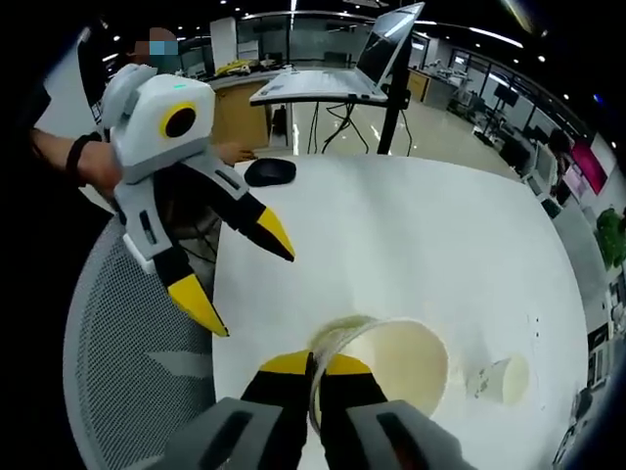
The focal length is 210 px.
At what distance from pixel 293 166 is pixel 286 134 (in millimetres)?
1479

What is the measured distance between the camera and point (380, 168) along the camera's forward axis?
411 mm

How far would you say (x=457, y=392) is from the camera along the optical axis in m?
0.18

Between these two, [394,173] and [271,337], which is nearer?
[271,337]

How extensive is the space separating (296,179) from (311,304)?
0.24m

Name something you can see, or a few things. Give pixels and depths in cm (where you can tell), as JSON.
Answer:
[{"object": "stand", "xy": [328, 83], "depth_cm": 34.5}, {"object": "black mouse", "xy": [270, 171], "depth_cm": 35.9}, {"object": "grey mesh chair", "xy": [127, 372]}, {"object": "lone cup", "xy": [507, 377]}]

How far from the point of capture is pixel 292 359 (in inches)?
3.72

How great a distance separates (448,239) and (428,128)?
9.257 ft

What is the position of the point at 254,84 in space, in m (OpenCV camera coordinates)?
(-0.439, -1.222, 1.101)

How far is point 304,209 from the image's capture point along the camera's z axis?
338 millimetres

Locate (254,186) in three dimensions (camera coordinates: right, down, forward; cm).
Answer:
(-11.2, -11.9, 36.2)

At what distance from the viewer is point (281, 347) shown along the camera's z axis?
0.737ft

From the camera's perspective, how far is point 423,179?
40.4 cm

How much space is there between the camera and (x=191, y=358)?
21.3 cm

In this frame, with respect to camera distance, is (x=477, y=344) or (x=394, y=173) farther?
(x=394, y=173)

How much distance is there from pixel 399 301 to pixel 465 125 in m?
4.53

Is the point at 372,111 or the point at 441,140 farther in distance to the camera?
the point at 372,111

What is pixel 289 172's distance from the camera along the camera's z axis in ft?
1.20
